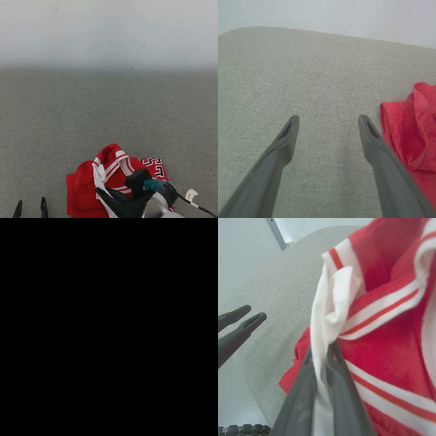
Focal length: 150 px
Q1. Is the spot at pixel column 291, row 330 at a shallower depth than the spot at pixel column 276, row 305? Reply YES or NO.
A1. YES.

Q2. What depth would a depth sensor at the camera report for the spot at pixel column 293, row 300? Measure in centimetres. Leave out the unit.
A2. 28.3

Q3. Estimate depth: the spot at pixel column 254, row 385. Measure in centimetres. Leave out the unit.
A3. 20.9

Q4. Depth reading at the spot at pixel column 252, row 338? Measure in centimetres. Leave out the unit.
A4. 27.3

